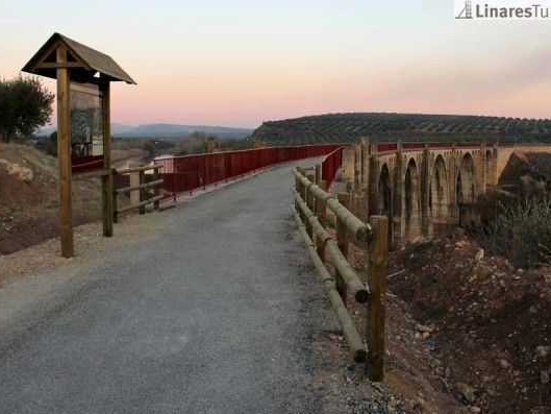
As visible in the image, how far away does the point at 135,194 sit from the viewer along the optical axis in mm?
13715

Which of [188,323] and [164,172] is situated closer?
[188,323]

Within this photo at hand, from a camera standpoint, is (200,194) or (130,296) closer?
(130,296)

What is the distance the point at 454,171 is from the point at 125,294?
179ft

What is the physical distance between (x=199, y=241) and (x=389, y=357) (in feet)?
18.1

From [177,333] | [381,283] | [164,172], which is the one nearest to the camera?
[381,283]

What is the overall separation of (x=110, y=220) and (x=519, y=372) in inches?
306

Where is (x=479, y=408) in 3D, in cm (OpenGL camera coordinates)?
(188, -185, -499)

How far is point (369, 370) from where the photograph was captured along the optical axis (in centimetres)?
430

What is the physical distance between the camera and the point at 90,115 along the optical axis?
9.80 metres

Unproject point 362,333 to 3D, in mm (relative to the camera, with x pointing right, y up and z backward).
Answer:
(917, -1321, -5693)

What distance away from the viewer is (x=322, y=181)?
29.4 ft

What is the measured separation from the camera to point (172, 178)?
627 inches

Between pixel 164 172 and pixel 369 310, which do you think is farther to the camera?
pixel 164 172

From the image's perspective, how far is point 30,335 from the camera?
5372 mm

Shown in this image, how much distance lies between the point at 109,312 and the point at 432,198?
52946mm

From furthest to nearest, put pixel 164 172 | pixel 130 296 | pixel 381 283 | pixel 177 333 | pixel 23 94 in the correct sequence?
pixel 23 94, pixel 164 172, pixel 130 296, pixel 177 333, pixel 381 283

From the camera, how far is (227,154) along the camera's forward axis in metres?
22.1

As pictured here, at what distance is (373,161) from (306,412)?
2421cm

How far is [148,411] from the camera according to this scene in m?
3.88

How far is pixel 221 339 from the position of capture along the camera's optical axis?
5161 millimetres

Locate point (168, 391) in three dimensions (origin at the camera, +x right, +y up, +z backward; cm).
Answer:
(-82, -140, -415)

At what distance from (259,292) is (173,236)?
13.9 feet
